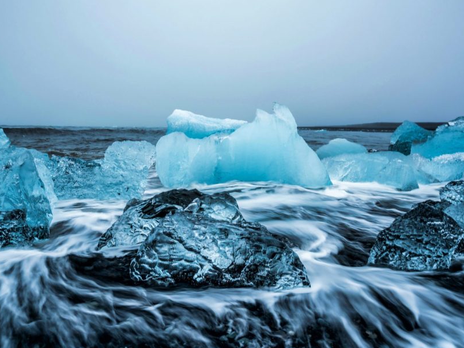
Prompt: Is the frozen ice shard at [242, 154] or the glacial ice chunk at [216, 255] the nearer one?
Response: The glacial ice chunk.

